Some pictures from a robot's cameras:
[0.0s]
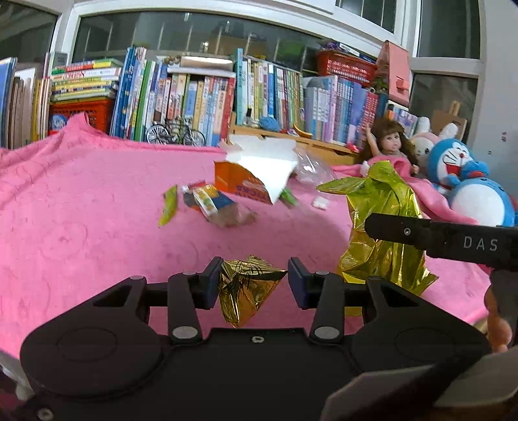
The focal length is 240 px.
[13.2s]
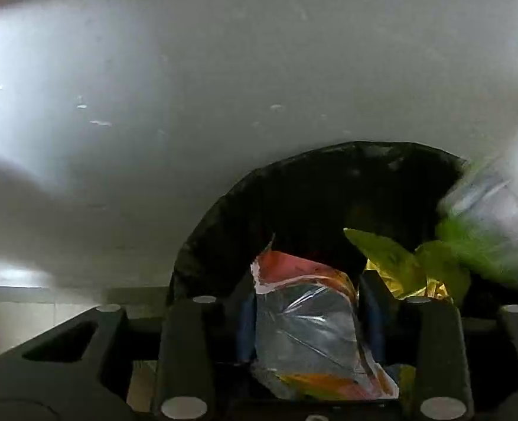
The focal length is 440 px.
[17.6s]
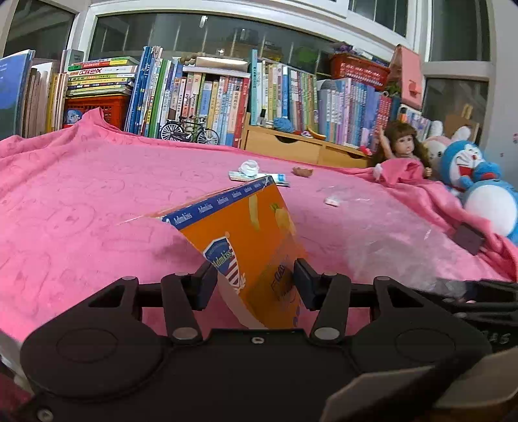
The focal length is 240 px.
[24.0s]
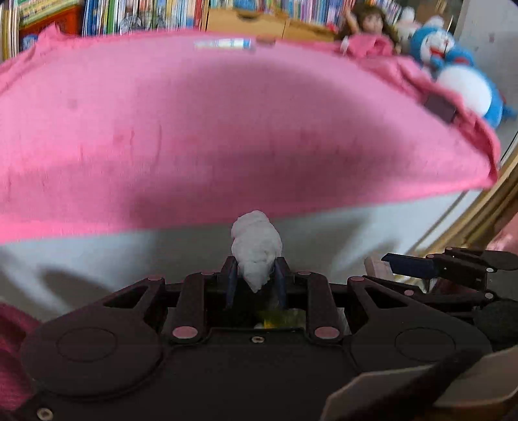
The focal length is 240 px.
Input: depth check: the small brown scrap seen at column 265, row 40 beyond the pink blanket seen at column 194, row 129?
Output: Yes.
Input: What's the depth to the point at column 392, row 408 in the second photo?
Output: Approximately 0.064 meters.
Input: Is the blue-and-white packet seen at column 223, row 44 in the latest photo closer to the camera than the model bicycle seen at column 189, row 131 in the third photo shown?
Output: Yes.
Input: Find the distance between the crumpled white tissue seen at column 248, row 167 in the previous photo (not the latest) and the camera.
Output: Approximately 0.479 meters.
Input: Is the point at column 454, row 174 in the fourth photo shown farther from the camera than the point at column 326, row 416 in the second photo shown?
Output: Yes.
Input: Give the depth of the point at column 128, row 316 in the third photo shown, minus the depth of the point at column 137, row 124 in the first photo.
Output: -0.567 meters.
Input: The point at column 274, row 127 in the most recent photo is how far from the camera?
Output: Approximately 0.178 meters.
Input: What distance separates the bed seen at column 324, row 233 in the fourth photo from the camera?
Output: Approximately 0.367 meters.
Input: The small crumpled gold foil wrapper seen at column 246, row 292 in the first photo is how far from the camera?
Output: Approximately 0.131 meters.
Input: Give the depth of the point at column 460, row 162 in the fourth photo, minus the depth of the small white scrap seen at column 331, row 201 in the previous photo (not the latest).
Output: -0.179 meters.
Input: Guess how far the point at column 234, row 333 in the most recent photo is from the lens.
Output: Approximately 0.063 meters.
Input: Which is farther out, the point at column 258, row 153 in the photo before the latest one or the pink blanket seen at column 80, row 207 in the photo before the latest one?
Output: The point at column 258, row 153 in the photo before the latest one.
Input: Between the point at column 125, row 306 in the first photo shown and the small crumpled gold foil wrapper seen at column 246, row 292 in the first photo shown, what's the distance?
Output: Approximately 0.076 meters.
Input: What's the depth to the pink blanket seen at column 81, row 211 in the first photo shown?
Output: Approximately 0.273 meters.
